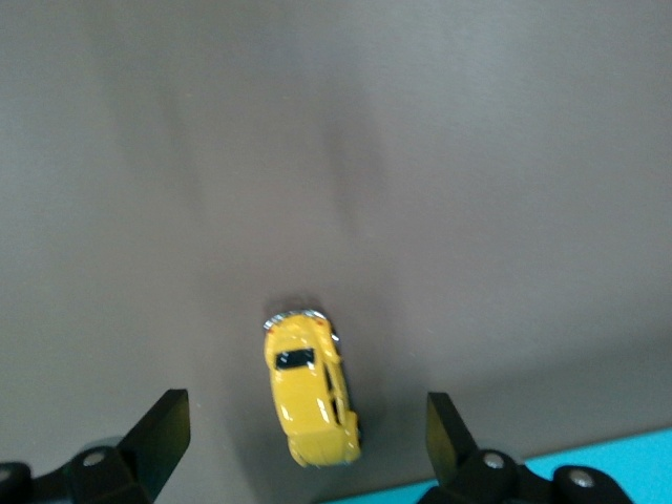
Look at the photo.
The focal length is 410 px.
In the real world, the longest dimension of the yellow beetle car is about 10.4 cm.
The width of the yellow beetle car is 4.7 cm.
